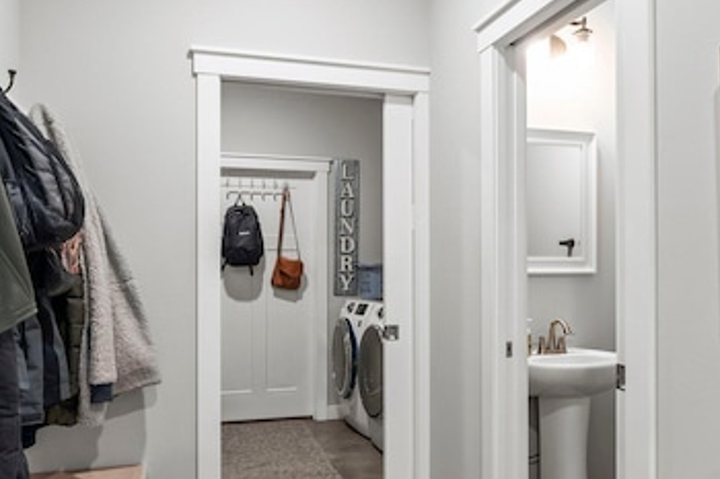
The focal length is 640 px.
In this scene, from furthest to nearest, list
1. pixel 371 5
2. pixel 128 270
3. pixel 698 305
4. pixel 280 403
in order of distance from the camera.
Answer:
pixel 280 403
pixel 371 5
pixel 128 270
pixel 698 305

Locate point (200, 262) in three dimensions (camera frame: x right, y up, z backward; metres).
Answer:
(-0.64, -0.10, -2.57)

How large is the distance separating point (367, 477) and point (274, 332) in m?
1.71

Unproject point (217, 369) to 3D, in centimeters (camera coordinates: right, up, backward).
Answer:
(-58, -53, -256)

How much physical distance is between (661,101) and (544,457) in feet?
5.64

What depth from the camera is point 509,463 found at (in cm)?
220

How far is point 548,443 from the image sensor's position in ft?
8.80

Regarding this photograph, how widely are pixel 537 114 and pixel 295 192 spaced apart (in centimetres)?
236

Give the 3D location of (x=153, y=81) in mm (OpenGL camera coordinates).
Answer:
(-820, 622, -2569)

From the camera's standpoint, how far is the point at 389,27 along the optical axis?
2.88 m

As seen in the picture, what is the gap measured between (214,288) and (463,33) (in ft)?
4.67

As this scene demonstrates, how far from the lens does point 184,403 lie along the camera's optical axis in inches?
99.1

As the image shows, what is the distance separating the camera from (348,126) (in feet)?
16.5

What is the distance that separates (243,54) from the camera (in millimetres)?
2644

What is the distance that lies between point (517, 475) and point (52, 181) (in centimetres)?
176

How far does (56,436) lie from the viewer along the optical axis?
2.35 m

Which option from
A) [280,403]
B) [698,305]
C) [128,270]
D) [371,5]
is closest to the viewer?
[698,305]

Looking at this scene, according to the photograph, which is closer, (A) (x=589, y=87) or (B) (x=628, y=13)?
(B) (x=628, y=13)

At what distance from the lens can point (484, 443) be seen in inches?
88.9

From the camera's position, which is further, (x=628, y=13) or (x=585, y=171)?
(x=585, y=171)

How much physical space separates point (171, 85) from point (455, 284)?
140 cm

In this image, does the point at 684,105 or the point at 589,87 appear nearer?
the point at 684,105

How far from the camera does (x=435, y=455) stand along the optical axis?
8.96 ft
